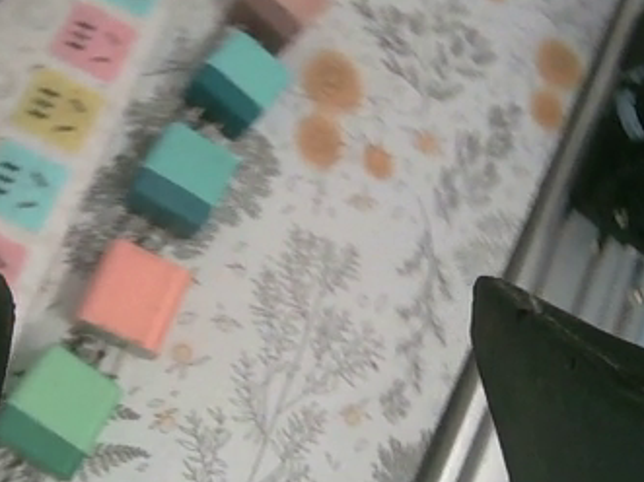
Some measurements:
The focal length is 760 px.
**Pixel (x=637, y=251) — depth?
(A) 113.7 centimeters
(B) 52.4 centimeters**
(B) 52.4 centimeters

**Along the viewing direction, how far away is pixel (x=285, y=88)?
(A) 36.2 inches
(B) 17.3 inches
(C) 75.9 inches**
(B) 17.3 inches

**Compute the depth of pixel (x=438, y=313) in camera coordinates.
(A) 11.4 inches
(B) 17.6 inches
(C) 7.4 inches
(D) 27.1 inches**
(B) 17.6 inches

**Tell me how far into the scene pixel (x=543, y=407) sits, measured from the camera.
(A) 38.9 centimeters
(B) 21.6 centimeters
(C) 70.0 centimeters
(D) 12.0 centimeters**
(D) 12.0 centimeters

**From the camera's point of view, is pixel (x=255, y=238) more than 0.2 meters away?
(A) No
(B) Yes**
(B) Yes

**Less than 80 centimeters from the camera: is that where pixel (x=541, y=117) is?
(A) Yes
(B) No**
(A) Yes

